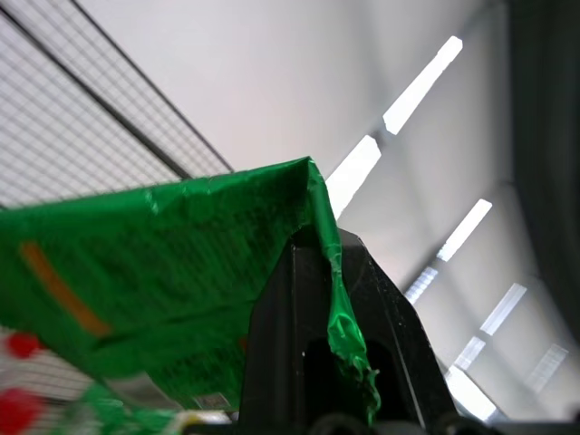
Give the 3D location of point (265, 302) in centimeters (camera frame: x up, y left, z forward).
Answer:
(-1.6, 0.5, 6.8)

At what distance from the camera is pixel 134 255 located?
4.09 inches

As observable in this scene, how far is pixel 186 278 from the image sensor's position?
11.1 cm

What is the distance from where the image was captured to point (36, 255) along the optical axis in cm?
10.6

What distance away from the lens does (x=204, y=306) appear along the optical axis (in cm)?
12.0

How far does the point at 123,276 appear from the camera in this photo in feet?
0.364

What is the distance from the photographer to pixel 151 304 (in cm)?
12.0

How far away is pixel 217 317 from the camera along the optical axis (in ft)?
0.404

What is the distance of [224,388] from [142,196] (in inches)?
3.77

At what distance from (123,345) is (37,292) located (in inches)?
1.45

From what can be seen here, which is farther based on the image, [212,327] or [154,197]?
[212,327]

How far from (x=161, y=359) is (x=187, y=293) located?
47 millimetres

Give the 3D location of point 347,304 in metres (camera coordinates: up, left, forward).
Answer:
(-0.015, -0.010, 0.065)

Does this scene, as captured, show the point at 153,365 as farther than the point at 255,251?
Yes

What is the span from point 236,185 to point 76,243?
5.1 cm

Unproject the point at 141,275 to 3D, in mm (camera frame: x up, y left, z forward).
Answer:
(-18, 46, 110)

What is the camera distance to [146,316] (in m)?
0.125

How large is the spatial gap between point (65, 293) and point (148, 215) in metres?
0.051

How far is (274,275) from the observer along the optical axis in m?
0.073

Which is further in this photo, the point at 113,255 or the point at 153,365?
the point at 153,365
